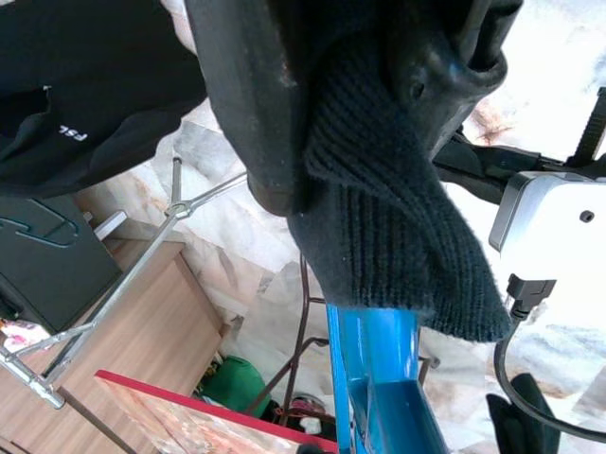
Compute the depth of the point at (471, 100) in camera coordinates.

6.9 centimeters

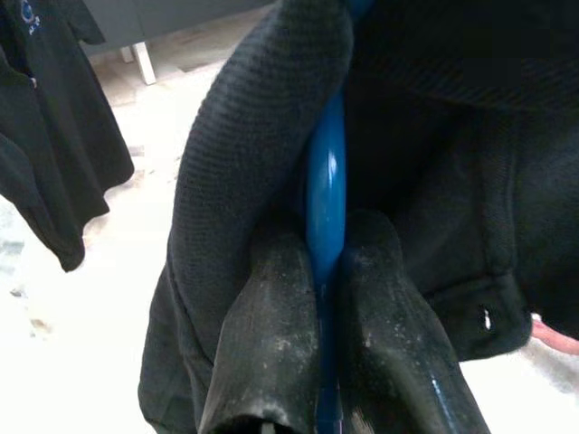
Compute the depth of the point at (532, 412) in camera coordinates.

69.7 centimeters

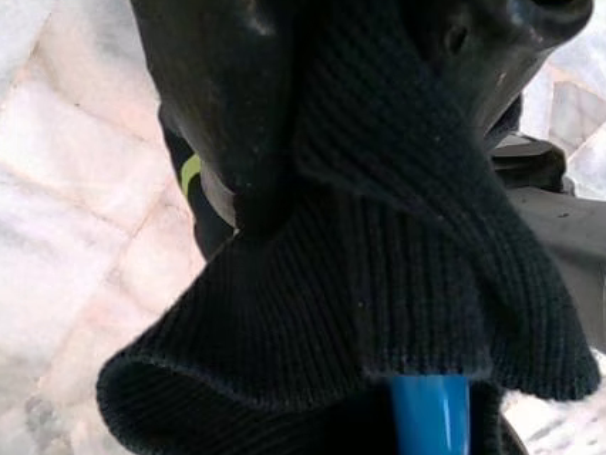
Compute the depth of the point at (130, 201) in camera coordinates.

87.2 centimeters

